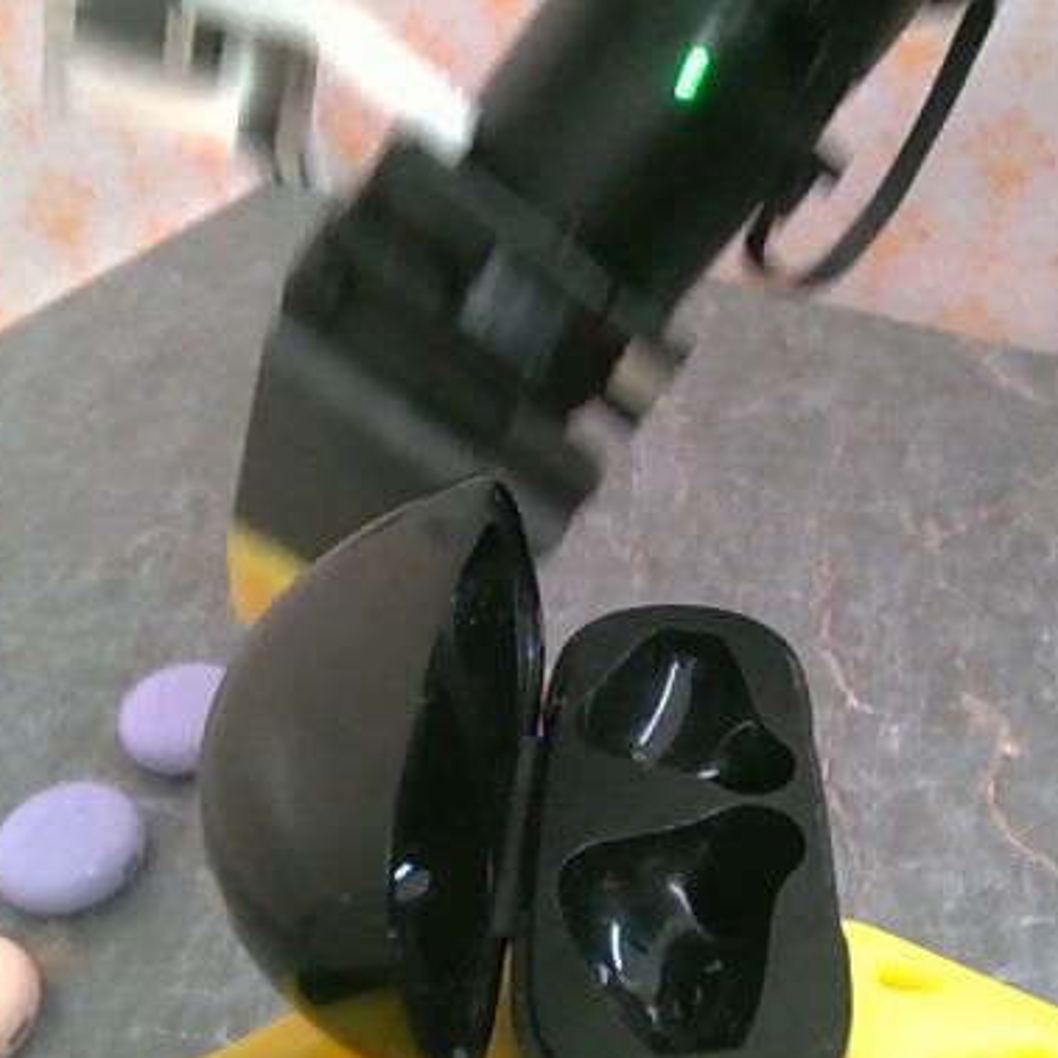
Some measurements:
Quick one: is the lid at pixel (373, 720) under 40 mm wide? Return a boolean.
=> true
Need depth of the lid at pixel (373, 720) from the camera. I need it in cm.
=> 5.9 cm
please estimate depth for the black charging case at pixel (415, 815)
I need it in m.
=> 0.059 m
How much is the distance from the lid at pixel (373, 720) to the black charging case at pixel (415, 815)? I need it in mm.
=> 6 mm
